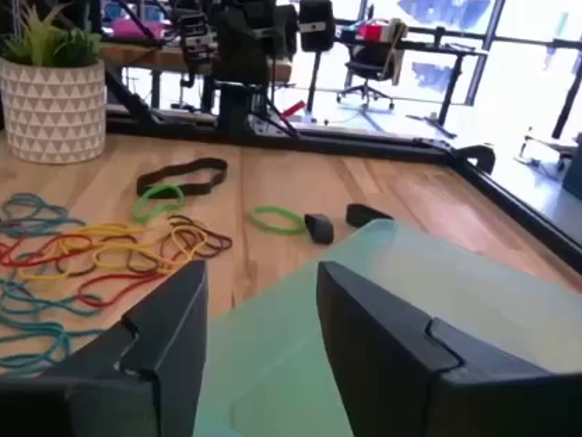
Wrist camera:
(1) Is the white pot's width under 300 mm?
Solution: Yes
(2) Okay, the mint-green bin versus the white pot: which one's closer to the camera?
Solution: The mint-green bin
